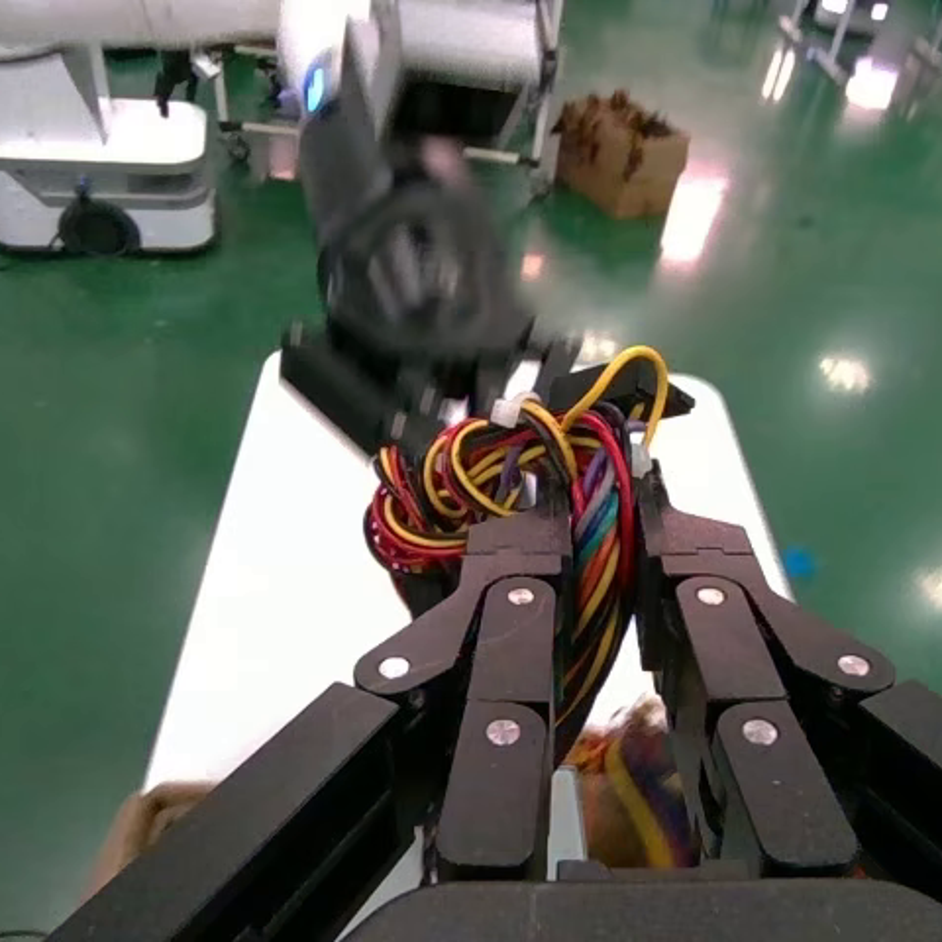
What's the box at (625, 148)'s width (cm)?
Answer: 48.7 cm
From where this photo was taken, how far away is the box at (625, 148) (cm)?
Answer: 299.2 cm
